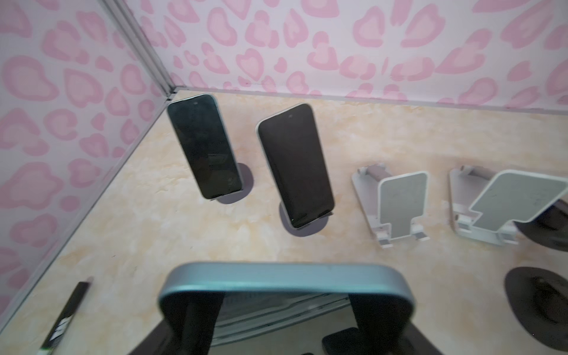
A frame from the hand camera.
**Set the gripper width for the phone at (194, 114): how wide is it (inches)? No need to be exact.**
3

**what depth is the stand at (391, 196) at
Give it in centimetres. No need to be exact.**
26

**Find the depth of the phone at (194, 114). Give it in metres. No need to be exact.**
0.28

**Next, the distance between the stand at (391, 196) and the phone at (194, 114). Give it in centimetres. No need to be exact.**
29

